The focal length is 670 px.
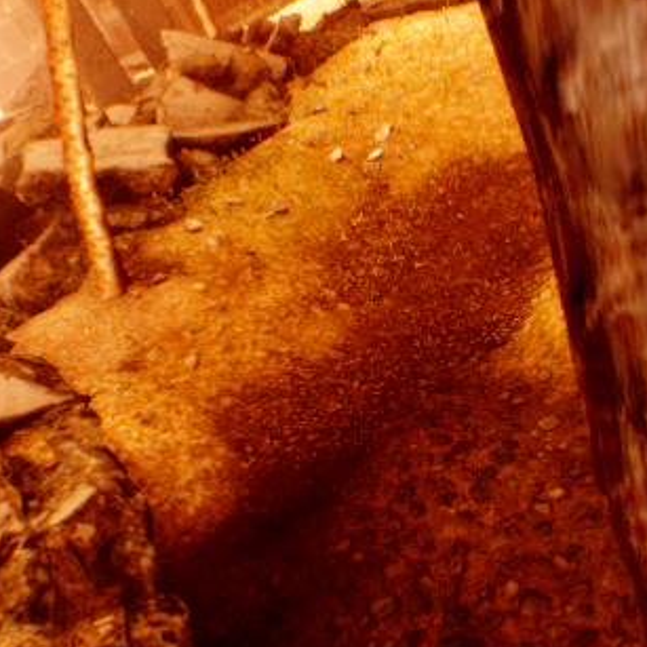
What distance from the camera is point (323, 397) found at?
10496 mm

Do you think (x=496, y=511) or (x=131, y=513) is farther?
(x=131, y=513)

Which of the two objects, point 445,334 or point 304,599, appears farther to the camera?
point 445,334

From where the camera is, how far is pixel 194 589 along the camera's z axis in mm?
8056

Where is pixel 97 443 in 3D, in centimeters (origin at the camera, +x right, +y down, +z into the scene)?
(-298, 166, 958)

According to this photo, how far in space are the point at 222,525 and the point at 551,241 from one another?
868 cm

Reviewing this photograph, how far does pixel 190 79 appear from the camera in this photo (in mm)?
17850

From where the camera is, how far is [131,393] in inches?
415

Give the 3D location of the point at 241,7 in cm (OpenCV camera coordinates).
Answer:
(-460, -1881, 4270)

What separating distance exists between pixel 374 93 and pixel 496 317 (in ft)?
22.4

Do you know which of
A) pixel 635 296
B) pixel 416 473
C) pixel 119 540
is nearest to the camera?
pixel 635 296

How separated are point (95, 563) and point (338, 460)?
336cm

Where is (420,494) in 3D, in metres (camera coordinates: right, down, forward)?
(1.30, 2.27, 8.70)

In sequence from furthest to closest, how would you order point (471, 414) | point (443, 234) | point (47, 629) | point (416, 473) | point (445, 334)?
point (443, 234), point (445, 334), point (471, 414), point (416, 473), point (47, 629)

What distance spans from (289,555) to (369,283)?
17.5 feet

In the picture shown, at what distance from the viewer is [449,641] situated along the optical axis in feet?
21.9

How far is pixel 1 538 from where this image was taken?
8435mm

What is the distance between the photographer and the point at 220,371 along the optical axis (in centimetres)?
1078

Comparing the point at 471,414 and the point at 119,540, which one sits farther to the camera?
the point at 471,414

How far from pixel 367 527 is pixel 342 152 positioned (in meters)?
8.24

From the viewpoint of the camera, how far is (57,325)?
11821mm

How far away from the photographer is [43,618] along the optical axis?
7.59m

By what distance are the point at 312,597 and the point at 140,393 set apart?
425 cm
